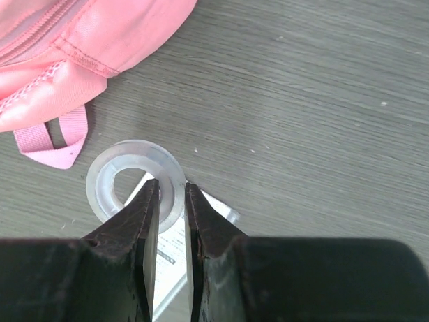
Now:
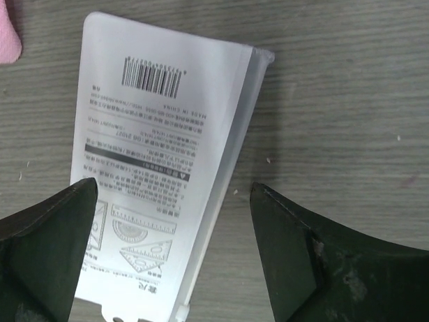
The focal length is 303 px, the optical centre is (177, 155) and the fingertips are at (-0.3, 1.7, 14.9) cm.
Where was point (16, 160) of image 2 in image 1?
[66, 216]
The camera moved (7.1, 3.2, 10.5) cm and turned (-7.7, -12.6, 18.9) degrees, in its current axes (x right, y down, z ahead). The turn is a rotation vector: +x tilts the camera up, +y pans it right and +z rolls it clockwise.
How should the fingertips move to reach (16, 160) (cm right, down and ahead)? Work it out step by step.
Same point in image 1: (66, 216)
Lens distortion: small
With the camera's turn undone = (66, 216) rotated by (7.7, 12.6, -18.9) degrees = (155, 193)
Shift in x = 155 − 16 = 139 px
Pixels from centre = 155 − 177 = -22 px
Depth = (focal length × move right − pixels from centre × move ahead) ÷ shift = (303 × 7.1 − (-22) × 10.5) ÷ 139 = (2151.3 − (-231)) ÷ 139 = 2382.3 ÷ 139 = 17.1 cm
Right of the camera = (x − centre x) × depth ÷ focal length = (16 − 177) × 17.1 ÷ 303 = -9.1 cm
Down from the camera = (y − centre y) × depth ÷ focal length = (160 − 155) × 17.1 ÷ 303 = 0.3 cm
From the fingertips = (right, down, depth) − fingertips = (-9.1, 0.3, 17.1) − (-0.3, 1.7, 14.9) = (-8.8, -1.4, 2.2) cm
If I closed now, would that point be between the fingertips? no
